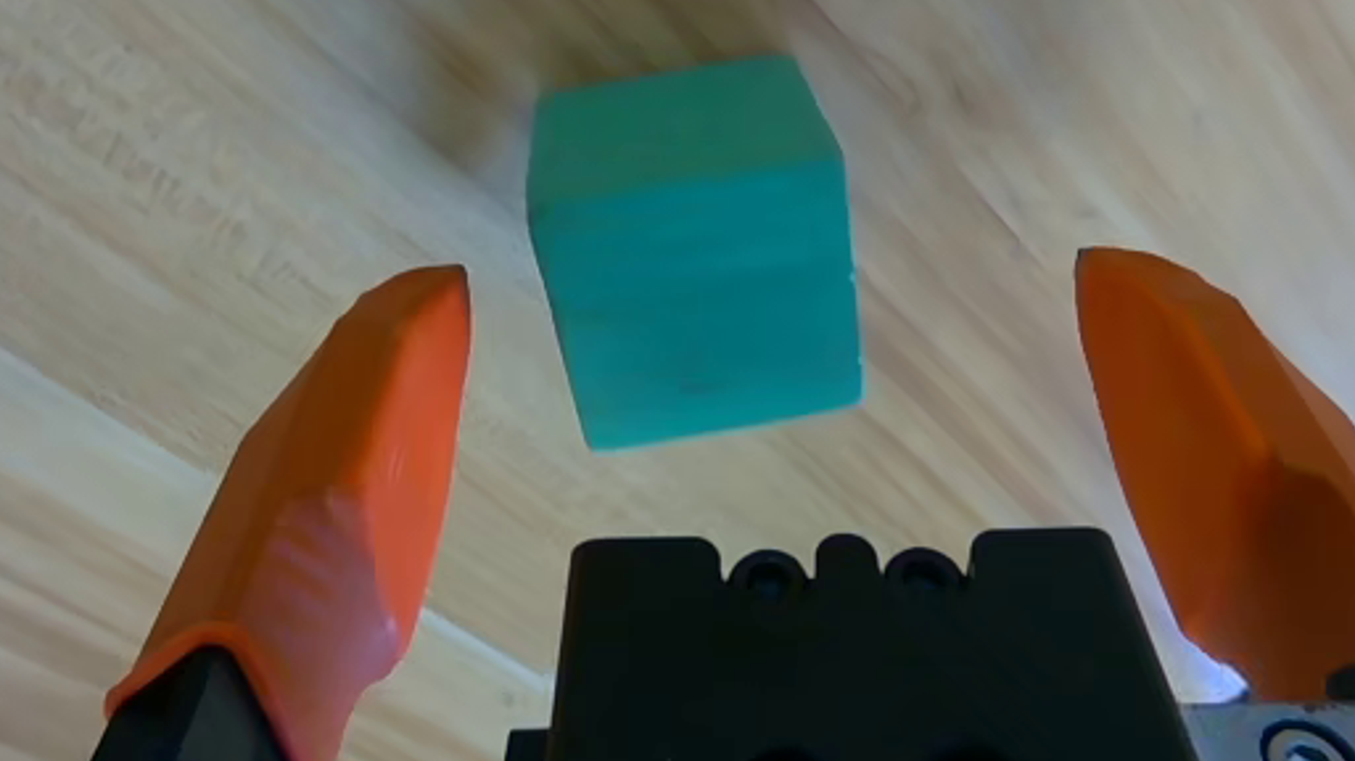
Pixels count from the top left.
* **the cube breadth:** 4 cm
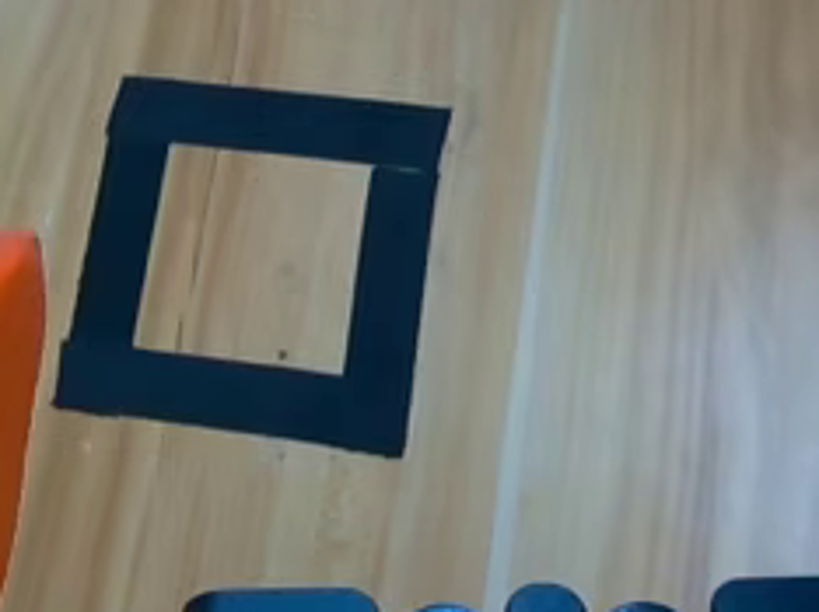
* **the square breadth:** 10 cm
